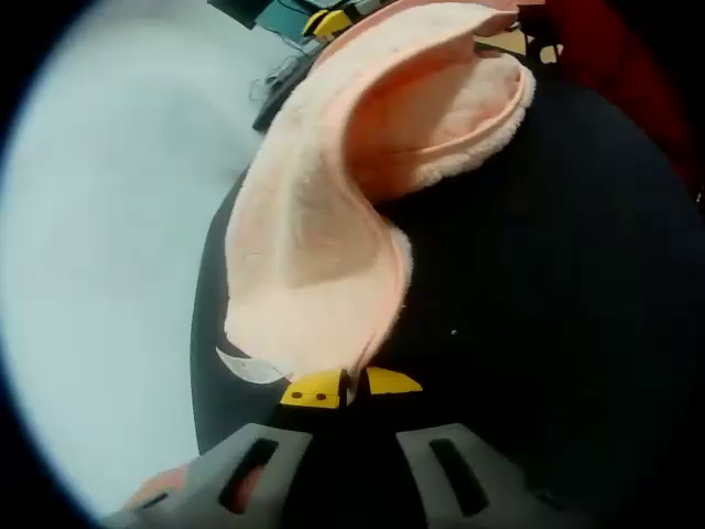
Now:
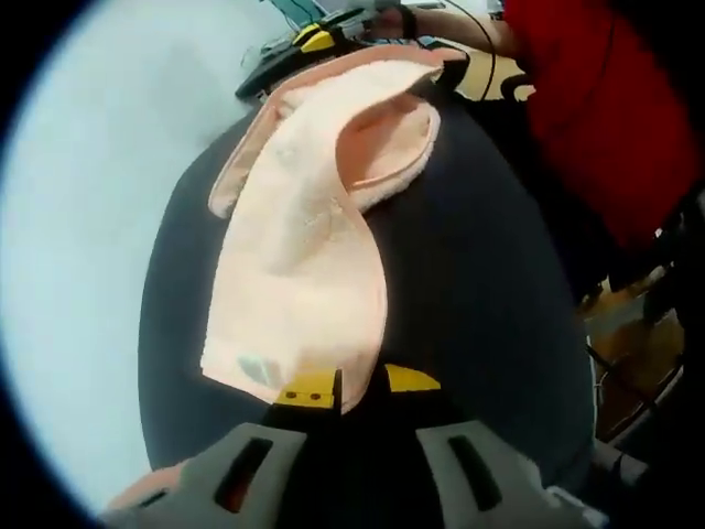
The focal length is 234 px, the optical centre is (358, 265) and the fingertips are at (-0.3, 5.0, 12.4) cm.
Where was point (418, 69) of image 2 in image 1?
[484, 11]
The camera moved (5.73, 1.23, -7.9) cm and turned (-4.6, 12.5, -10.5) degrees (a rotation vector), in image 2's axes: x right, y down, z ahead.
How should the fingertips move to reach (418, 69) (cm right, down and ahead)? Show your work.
Match in image 1: (484, 11)
Lens distortion: too large to triangulate
Estimated depth: about 15.3 cm
Right of the camera: about 5.4 cm
Down from the camera: about -17.9 cm
Offset = (right, down, depth) - fingertips = (5.4, -17.9, 15.3) - (-0.3, 5.0, 12.4) = (5.7, -22.9, 2.9) cm
Between the fingers? no
